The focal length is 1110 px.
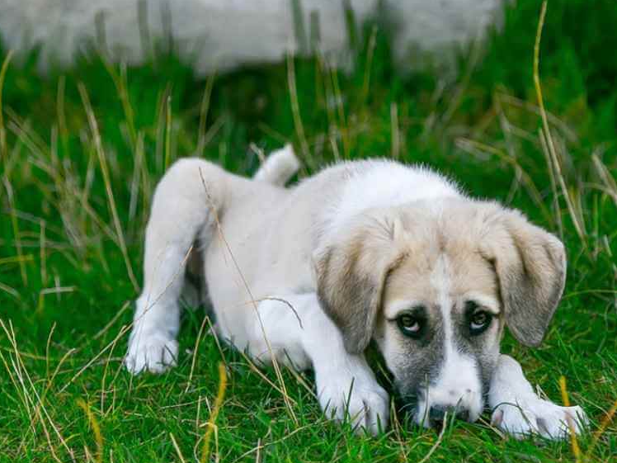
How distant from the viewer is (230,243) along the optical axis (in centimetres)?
507

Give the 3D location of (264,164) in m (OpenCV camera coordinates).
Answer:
(-0.22, -0.34, 5.67)

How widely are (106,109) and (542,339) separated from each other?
3525mm

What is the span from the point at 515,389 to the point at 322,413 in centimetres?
66

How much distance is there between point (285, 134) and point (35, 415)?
285cm

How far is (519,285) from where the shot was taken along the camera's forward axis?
3784 millimetres

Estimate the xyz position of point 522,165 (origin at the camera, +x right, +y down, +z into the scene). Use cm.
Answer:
(111, -34, 577)

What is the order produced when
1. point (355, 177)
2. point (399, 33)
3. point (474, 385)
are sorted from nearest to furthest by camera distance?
1. point (474, 385)
2. point (355, 177)
3. point (399, 33)

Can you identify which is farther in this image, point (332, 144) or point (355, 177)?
point (332, 144)

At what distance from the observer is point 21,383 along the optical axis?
4.16 metres

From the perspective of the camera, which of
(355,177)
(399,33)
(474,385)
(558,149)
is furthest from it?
(399,33)

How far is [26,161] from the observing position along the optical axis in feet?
20.5

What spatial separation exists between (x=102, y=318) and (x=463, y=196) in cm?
175

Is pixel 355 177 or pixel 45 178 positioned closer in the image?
pixel 355 177

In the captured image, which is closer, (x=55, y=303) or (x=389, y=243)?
(x=389, y=243)

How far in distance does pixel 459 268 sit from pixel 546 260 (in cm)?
37

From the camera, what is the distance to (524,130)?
19.5ft

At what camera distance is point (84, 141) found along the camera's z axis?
624 centimetres

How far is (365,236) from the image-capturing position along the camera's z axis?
3.81m

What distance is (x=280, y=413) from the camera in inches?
158

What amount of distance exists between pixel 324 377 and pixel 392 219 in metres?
0.60

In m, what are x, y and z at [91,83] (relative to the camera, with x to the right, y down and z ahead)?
(-1.30, -0.89, 6.71)

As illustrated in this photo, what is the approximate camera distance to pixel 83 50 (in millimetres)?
6944
